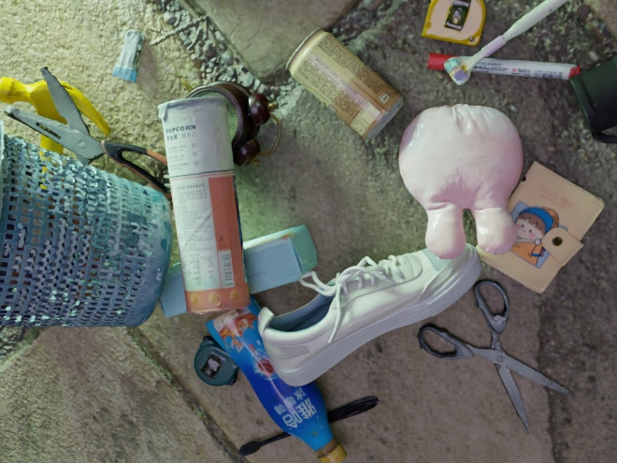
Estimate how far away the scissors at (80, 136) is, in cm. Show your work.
Edges: (6, 109), (171, 199)
Real span parallel to the image plane ≈ 21.3 cm
Span in the image = √((171 - 6)² + (199 - 109)²) = 188 px
Focal length ≈ 860 px
Depth = focal length · real span / span in the image = 860 · 21.3 / 188 = 97.4 cm
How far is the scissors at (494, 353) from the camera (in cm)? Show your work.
Edges: (480, 280), (569, 394)
Real span parallel to the image plane ≈ 15.7 cm
Span in the image = √((569 - 480)² + (394 - 280)²) = 145 px
Depth = focal length · real span / span in the image = 860 · 15.7 / 145 = 93.1 cm
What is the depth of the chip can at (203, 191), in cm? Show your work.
Edges: (192, 96), (216, 312)
Real span parallel to the image plane ≈ 22.3 cm
Span in the image = √((216 - 192)² + (312 - 96)²) = 217 px
Depth = focal length · real span / span in the image = 860 · 22.3 / 217 = 88.4 cm
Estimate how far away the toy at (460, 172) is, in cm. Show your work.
Edges: (455, 104), (454, 258)
Real span parallel to the image plane ≈ 15.4 cm
Span in the image = √((455 - 454)² + (258 - 104)²) = 154 px
Depth = focal length · real span / span in the image = 860 · 15.4 / 154 = 86.0 cm
